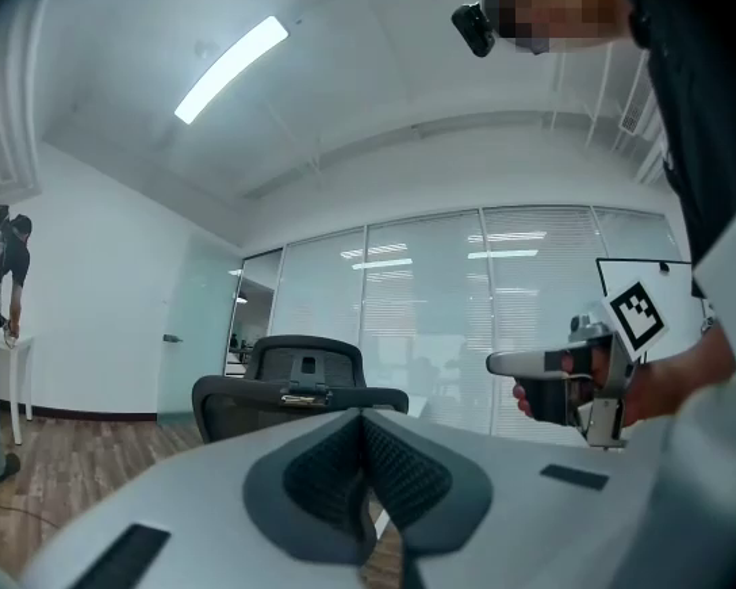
Prompt: Next, the distance between the chair seen at (296,383) and the spot at pixel (204,213). I need it in m. Leave out the unit.
Response: 2.99

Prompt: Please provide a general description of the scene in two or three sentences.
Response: The photo shows a bright indoor office space with white walls, a wood-look floor and a row of glass panels with blinds. A dark mesh-backed office chair stands beyond the gripper's jaws, and a person on the right holds a device bearing a black-and-white marker. Another person in dark clothing stands beside a white table at the far left.

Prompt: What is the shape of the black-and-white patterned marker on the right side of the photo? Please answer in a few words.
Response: Square, tilted at an angle

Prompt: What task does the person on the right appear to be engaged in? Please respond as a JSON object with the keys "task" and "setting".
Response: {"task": "holding or operating a hand-held device with a marker attached", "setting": "office room"}

Prompt: So how far away from us is the spot at pixel (512,205) in this picture? I need it in m. Leave out the unit.
Response: 1.54

Prompt: Check: the chair seen at (296,383) nearer than 0.5 meters to camera?
Response: Yep.

